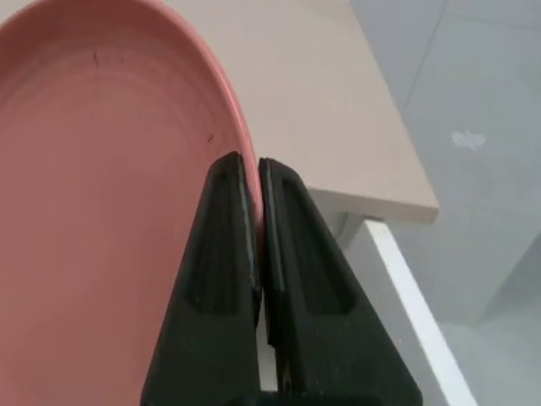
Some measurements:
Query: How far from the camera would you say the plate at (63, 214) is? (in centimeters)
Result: 17.4 cm
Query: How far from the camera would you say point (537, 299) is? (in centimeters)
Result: 143.8 cm
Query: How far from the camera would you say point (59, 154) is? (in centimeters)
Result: 17.5 cm
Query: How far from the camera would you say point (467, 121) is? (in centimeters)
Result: 93.5 cm
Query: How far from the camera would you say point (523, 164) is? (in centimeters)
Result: 99.8 cm
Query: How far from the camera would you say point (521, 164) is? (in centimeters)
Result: 99.7 cm
